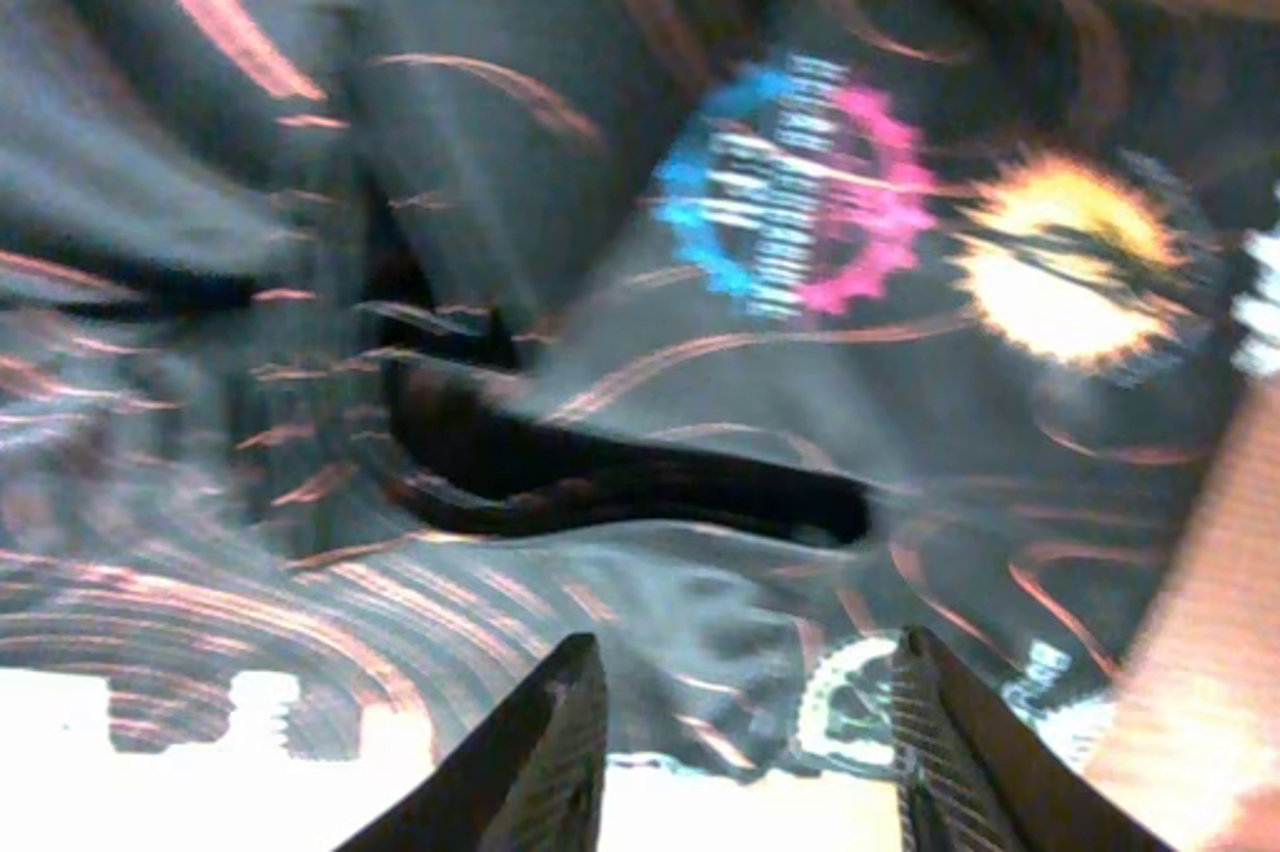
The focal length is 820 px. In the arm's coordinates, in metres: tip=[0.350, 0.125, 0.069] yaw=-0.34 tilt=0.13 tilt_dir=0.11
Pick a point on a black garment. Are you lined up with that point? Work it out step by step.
Black garment: at (710, 254)
Spot straight below the gripper: (702, 421)
Gap right in the picture ≈ 0.002 m
Gap up in the picture ≈ 0.036 m
Picture right, in the arm's axes = (cos(yaw), sin(yaw)) = (cos(-0.34), sin(-0.34)) = (0.943, -0.333)
Picture up, in the arm's axes = (-sin(yaw), cos(yaw)) = (0.333, 0.943)
Move = gap right · picture right + gap up · picture up = 0.002 · (0.943, -0.333) + 0.036 · (0.333, 0.943) = (0.014, 0.033) m
New position = tip + move = (0.350, 0.125) + (0.014, 0.033) = (0.364, 0.158) m
Distance to move = √(0.014² + 0.033²) = 0.036 m
Lined up (within 0.02 m)? 0.036 ≥ 0.02, so no
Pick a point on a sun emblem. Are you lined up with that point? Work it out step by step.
Sun emblem: at (1078, 261)
Spot straight below the gripper: (702, 421)
Gap right in the picture ≈ 0.077 m
Gap up in the picture ≈ 0.032 m
Picture right, in the arm's axes = (cos(yaw), sin(yaw)) = (cos(-0.34), sin(-0.34)) = (0.943, -0.333)
Picture up, in the arm's axes = (-sin(yaw), cos(yaw)) = (0.333, 0.943)
Move = gap right · picture right + gap up · picture up = 0.077 · (0.943, -0.333) + 0.032 · (0.333, 0.943) = (0.083, 0.005) m
New position = tip + move = (0.350, 0.125) + (0.083, 0.005) = (0.433, 0.130) m
Distance to move = √(0.083² + 0.005²) = 0.083 m
Lined up (within 0.02 m)? 0.083 ≥ 0.02, so no
